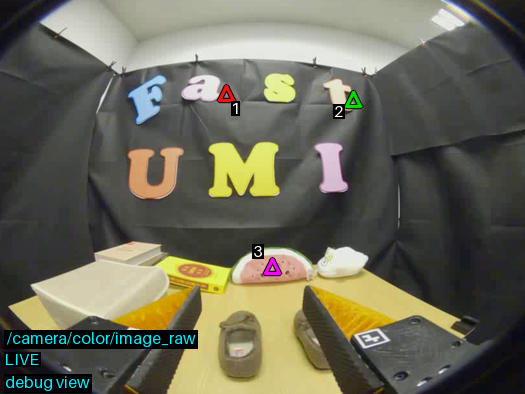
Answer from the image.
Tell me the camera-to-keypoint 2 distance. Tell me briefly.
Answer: Its depth is about 113.4 cm.
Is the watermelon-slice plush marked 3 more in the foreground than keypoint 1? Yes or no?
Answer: Yes.
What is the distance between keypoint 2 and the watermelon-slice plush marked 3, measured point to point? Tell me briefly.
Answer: About 124.9 cm.
